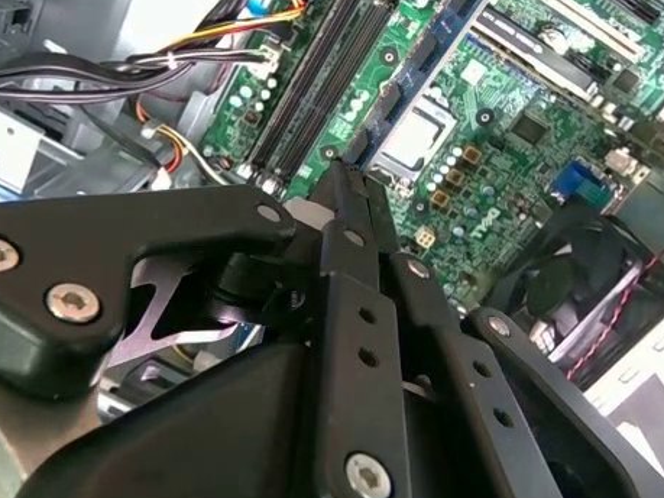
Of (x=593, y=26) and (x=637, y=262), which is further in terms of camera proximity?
(x=593, y=26)

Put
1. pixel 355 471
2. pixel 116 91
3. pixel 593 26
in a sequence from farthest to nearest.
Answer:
pixel 593 26
pixel 116 91
pixel 355 471

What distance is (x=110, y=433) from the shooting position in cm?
6.3

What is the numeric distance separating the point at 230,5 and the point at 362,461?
0.29 m

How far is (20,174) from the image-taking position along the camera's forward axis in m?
0.26

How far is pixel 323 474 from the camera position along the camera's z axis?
0.203 ft

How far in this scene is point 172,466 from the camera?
0.204 ft

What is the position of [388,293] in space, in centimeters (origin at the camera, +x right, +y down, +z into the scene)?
(1.1, 0.9, 11.8)

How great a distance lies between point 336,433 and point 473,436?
0.077 feet

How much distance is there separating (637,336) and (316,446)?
0.831 feet

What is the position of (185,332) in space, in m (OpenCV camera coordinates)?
(-0.027, 0.015, 0.105)

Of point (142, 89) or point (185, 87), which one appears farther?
point (185, 87)

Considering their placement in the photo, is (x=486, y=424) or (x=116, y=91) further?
(x=116, y=91)

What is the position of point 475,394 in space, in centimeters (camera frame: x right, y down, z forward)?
(2.1, 2.2, 8.7)

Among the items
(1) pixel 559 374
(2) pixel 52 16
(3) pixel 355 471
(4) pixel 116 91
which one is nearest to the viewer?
(3) pixel 355 471

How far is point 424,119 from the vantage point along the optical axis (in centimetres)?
37.8

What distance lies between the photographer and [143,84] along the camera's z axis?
0.33 meters

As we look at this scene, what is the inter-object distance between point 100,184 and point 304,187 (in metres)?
0.15

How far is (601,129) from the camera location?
0.38 meters

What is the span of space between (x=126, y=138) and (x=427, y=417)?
0.29m

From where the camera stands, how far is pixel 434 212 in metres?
0.41

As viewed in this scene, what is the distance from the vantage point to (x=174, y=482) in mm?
61

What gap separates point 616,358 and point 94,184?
0.28m
